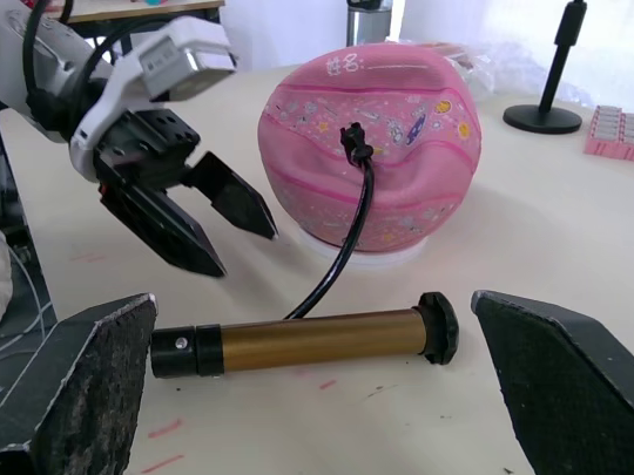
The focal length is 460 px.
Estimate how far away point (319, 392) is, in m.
0.277
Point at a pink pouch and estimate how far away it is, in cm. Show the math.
Pixel: (410, 102)
Edge pixels: (270, 183), (475, 114)
Apparent span = sqrt((475 - 270)^2 + (183 - 114)^2) = 216 px
Actual span: about 15.1 cm
Distance from the camera = focal length * actual span / apparent span = 460 * 15.1 / 216 = 32.2 cm
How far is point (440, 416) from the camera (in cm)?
25.8
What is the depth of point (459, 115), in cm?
30.7
